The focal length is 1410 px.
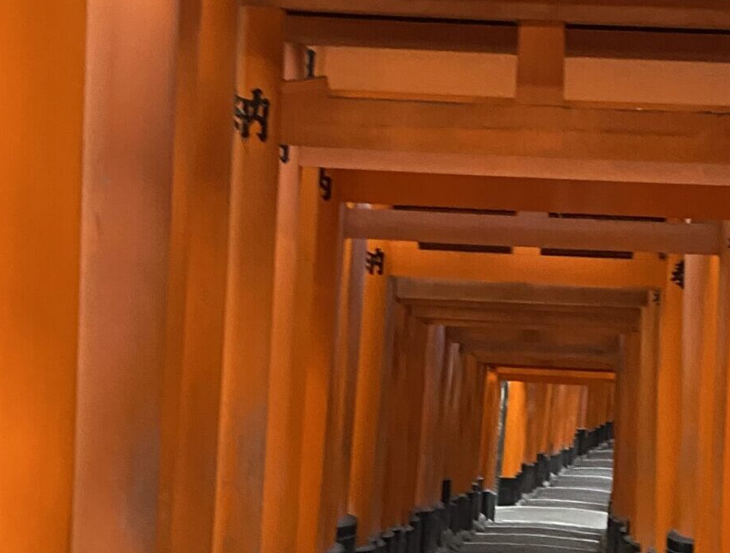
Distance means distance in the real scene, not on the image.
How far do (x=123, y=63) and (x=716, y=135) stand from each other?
2.98 m

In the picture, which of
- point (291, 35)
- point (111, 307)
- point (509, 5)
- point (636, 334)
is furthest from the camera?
point (636, 334)

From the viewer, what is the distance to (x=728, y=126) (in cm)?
588

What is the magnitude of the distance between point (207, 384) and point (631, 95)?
3807 millimetres

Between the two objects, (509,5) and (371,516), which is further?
(371,516)

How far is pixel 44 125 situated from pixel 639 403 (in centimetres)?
1132

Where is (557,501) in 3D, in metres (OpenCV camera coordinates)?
(3.85, 4.51, 28.04)

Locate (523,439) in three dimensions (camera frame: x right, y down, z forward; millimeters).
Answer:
(3225, 3326, 28555)

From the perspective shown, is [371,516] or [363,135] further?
[371,516]

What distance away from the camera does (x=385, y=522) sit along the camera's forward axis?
12079mm

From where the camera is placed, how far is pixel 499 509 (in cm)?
2465

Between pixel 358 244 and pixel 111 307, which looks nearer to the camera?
pixel 111 307

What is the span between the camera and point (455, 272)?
36.9 ft

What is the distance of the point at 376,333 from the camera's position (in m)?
10.8

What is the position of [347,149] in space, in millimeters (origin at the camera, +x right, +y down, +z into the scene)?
(-72, -550, 6187)

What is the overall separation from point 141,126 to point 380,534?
8.10 m

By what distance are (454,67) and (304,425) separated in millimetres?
2181

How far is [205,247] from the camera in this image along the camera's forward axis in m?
5.20

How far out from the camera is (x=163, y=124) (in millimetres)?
3866

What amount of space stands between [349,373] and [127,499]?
5.75 metres

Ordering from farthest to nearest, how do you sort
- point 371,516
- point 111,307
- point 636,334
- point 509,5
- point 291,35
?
point 636,334
point 371,516
point 291,35
point 509,5
point 111,307

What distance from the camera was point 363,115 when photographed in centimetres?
602

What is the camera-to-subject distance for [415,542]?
13620 millimetres
